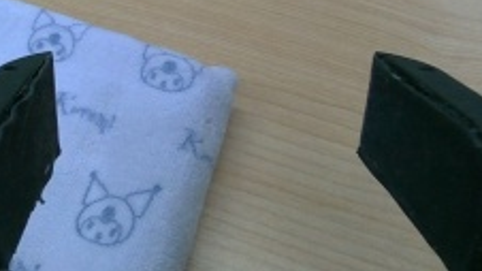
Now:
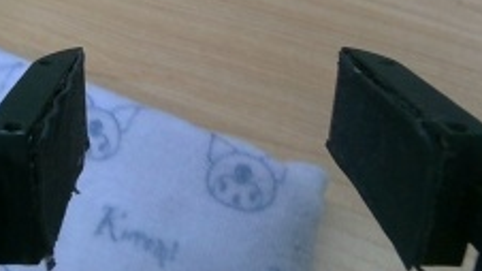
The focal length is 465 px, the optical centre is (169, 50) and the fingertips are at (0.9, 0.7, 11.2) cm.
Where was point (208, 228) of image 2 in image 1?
[139, 103]
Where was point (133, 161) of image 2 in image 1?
[83, 60]
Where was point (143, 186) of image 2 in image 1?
[90, 77]
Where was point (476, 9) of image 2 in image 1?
out of view
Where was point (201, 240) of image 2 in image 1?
[134, 111]
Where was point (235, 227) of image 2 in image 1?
[161, 101]
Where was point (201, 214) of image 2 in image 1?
[135, 94]
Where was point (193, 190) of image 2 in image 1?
[129, 79]
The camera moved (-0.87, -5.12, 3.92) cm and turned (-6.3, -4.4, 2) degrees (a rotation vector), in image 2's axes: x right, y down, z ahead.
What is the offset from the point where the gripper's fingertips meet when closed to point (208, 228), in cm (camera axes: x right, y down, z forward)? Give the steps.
In image 1: (139, 103)
Lens distortion: small
With the camera's turn undone = (139, 103) rotated by (6.3, 4.4, -2) degrees = (176, 52)
Disparity in y = 52 - 228 = -176 px
Pixels from centre = 52 - 50 = 2 px
Depth = (focal length * move down - pixels from centre * move ahead) / disparity = (465 * (-5.12) - 2 * 3.92) / (-176) = (-2380.8 - 7.84) / (-176) = -2388.64 / (-176) = 13.6 cm
Right of the camera = (x - centre x) * depth / focal length = (208 - 169) * 13.6 / 465 = 1.1 cm
Down from the camera = (y - centre y) * depth / focal length = (228 - 50) * 13.6 / 465 = 5.2 cm
From the fingertips = (right, down, depth) - fingertips = (1.1, 5.2, 13.6) - (0.9, 0.7, 11.2) = (0.2, 4.5, 2.4) cm
Would the fingertips close on that exact spot? no
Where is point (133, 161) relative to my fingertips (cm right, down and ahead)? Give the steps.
In image 1: (83, 60)
Lens distortion: small
With the camera's turn undone = (83, 60) rotated by (6.3, 4.4, -2) degrees = (119, 11)
Disparity in y = 11 - 161 = -150 px
Pixels from centre = 11 - 50 = -39 px
Depth = (focal length * move down - pixels from centre * move ahead) / disparity = (465 * (-5.12) - (-39) * 3.92) / (-150) = (-2380.8 - (-152.88)) / (-150) = -2227.92 / (-150) = 14.9 cm
Right of the camera = (x - centre x) * depth / focal length = (133 - 169) * 14.9 / 465 = -1.2 cm
Down from the camera = (y - centre y) * depth / focal length = (161 - 50) * 14.9 / 465 = 3.6 cm
From the fingertips = (right, down, depth) - fingertips = (-1.2, 3.6, 14.9) - (0.9, 0.7, 11.2) = (-2.1, 2.9, 3.7) cm
Would the fingertips close on that exact spot? no
